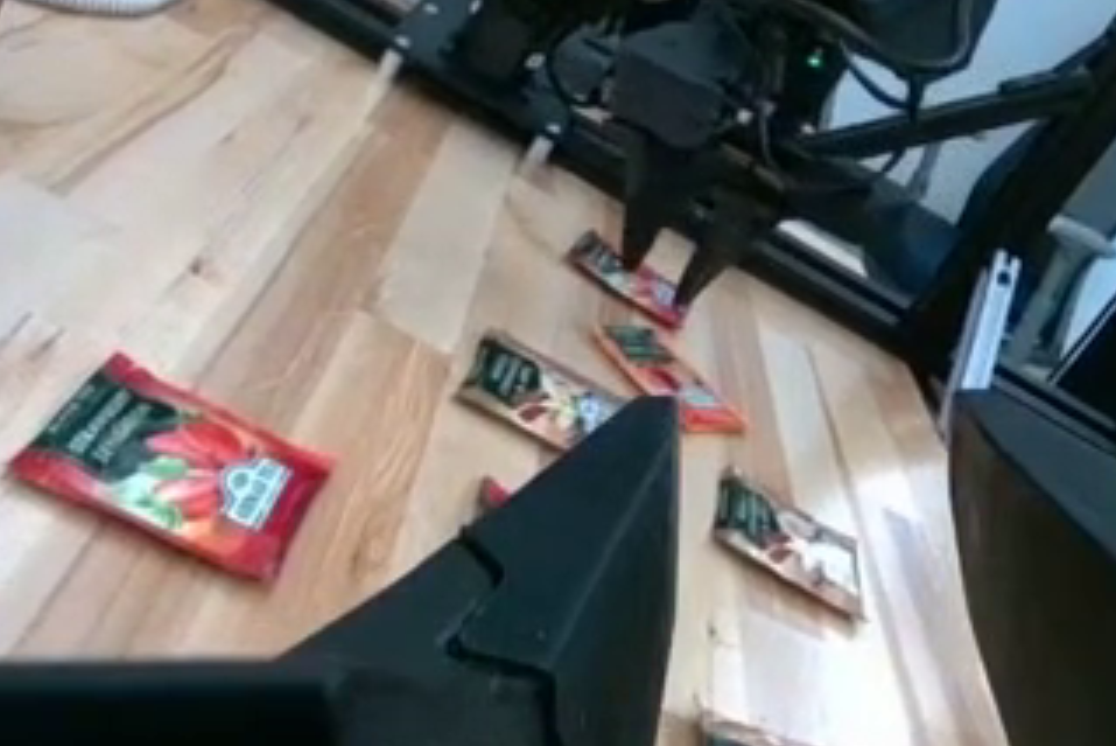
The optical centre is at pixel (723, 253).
In inches, what is the displacement from the camera's optical center to the red sachet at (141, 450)? Use the axes x right, y up, z forward.

(-6.6, -2.2, 12.8)

